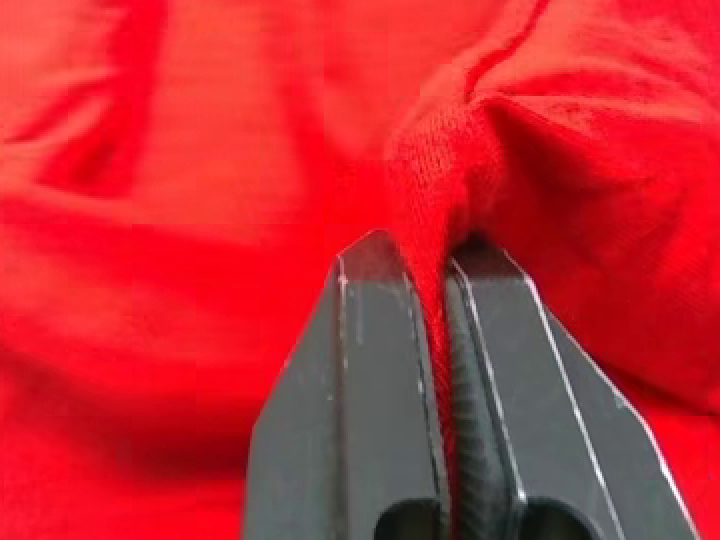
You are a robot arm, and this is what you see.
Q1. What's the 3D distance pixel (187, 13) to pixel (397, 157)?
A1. 13.7 centimeters

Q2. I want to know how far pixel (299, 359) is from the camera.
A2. 7.0 centimeters

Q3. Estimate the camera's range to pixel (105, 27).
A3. 20.4 centimeters

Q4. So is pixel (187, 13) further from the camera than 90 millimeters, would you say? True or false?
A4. true

